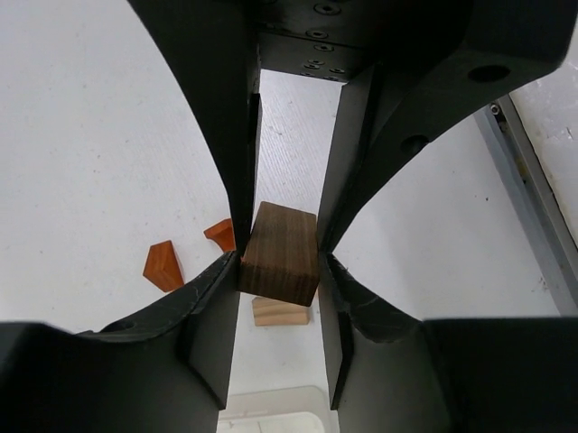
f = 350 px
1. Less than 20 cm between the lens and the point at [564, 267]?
no
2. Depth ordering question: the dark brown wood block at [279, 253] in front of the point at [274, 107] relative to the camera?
yes
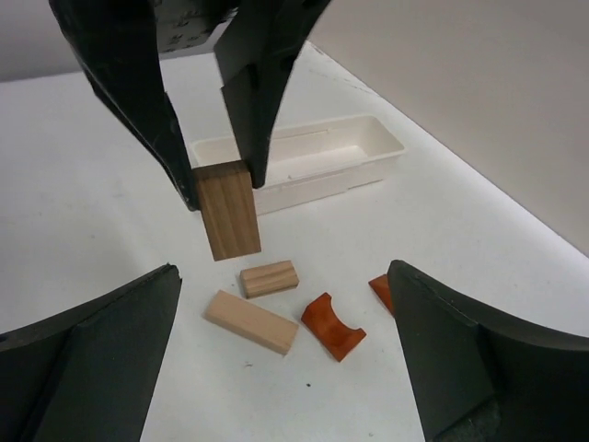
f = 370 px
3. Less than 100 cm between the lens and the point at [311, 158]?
yes
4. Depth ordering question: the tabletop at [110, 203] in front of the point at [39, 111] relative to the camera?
yes
